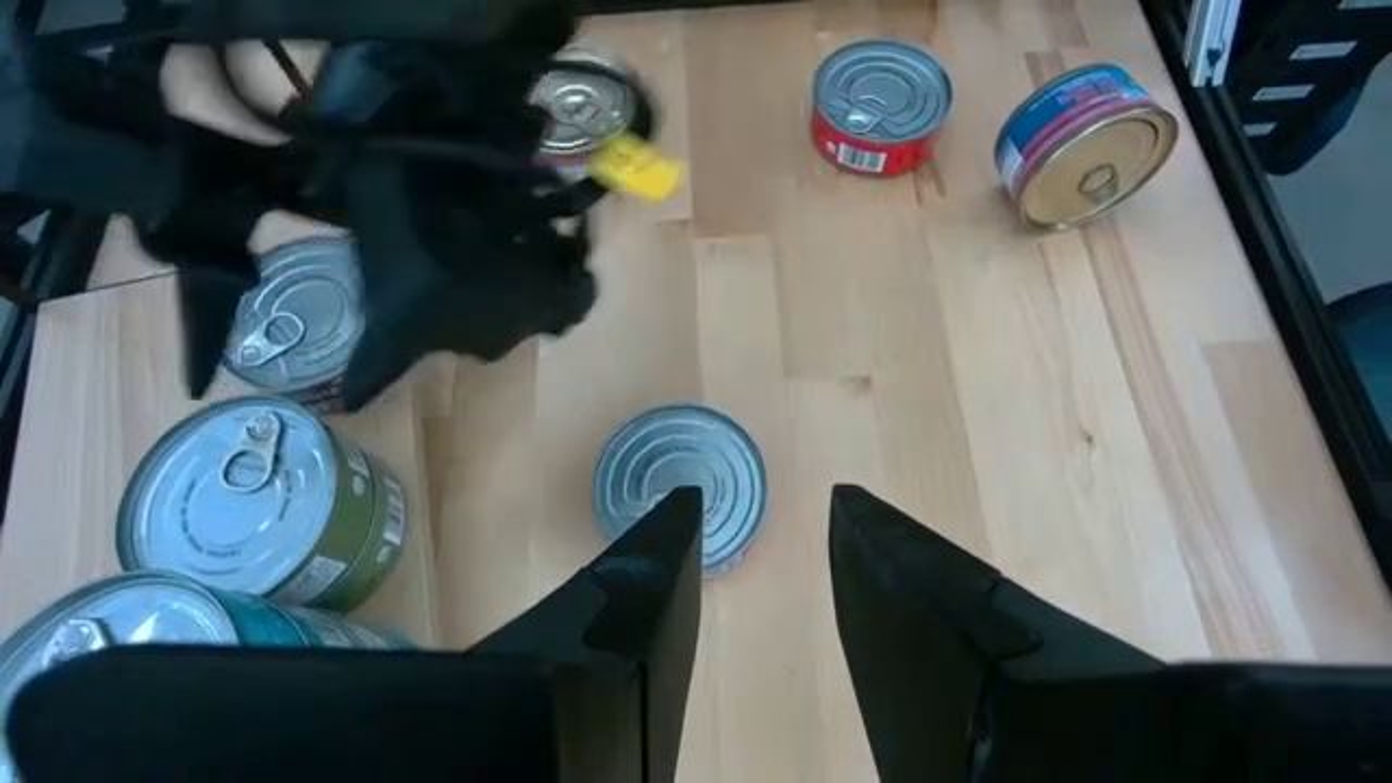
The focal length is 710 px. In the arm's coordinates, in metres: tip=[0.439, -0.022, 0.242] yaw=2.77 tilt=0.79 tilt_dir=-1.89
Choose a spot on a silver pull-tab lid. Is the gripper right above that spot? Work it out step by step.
Silver pull-tab lid: at (249, 466)
Where the gripper would land: (752, 662)
Gap right in the picture: about -0.195 m
Gap up in the picture: about 0.062 m
Picture right, in the arm's axes = (cos(yaw), sin(yaw)) = (cos(2.77), sin(2.77)) = (-0.932, 0.363)
Picture up, in the arm's axes = (-sin(yaw), cos(yaw)) = (-0.363, -0.932)
Move = gap right * picture right + gap up * picture up = -0.195 * (-0.932, 0.363) + 0.062 * (-0.363, -0.932) = (0.159, -0.129) m
New position = tip + move = (0.439, -0.022) + (0.159, -0.129) = (0.598, -0.151) m
Length of the move = sqrt(0.159^2 + (-0.129)^2) = 0.205 m
Lined up (within 0.02 m)? 0.205 >= 0.02, so no
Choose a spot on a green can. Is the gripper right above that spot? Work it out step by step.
Green can: at (264, 510)
Where the gripper would land: (752, 662)
Gap right in the picture: about -0.184 m
Gap up in the picture: about 0.044 m
Picture right, in the arm's axes = (cos(yaw), sin(yaw)) = (cos(2.77), sin(2.77)) = (-0.932, 0.363)
Picture up, in the arm's axes = (-sin(yaw), cos(yaw)) = (-0.363, -0.932)
Move = gap right * picture right + gap up * picture up = -0.184 * (-0.932, 0.363) + 0.044 * (-0.363, -0.932) = (0.156, -0.108) m
New position = tip + move = (0.439, -0.022) + (0.156, -0.108) = (0.595, -0.130) m
Length of the move = sqrt(0.156^2 + (-0.108)^2) = 0.190 m
Lined up (within 0.02 m)? 0.190 >= 0.02, so no
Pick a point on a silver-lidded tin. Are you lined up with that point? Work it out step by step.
Silver-lidded tin: at (296, 327)
Where the gripper would land: (752, 662)
Gap right in the picture: about -0.212 m
Gap up in the picture: about 0.141 m
Picture right, in the arm's axes = (cos(yaw), sin(yaw)) = (cos(2.77), sin(2.77)) = (-0.932, 0.363)
Picture up, in the arm's axes = (-sin(yaw), cos(yaw)) = (-0.363, -0.932)
Move = gap right * picture right + gap up * picture up = -0.212 * (-0.932, 0.363) + 0.141 * (-0.363, -0.932) = (0.146, -0.208) m
New position = tip + move = (0.439, -0.022) + (0.146, -0.208) = (0.585, -0.230) m
Length of the move = sqrt(0.146^2 + (-0.208)^2) = 0.254 m
Lined up (within 0.02 m)? 0.254 >= 0.02, so no
